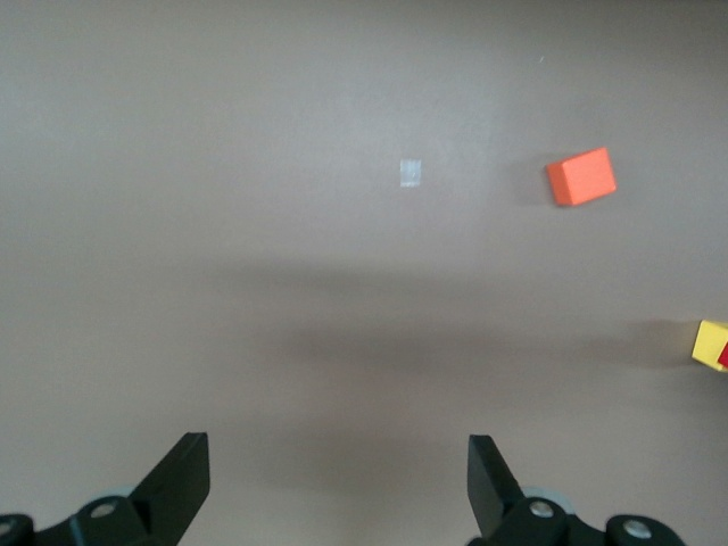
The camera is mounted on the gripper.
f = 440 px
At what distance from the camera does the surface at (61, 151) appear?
~53.3 cm
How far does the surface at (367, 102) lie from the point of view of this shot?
~51.4 cm
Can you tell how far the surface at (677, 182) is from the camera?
~52.2 cm
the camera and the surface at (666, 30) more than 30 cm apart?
Yes
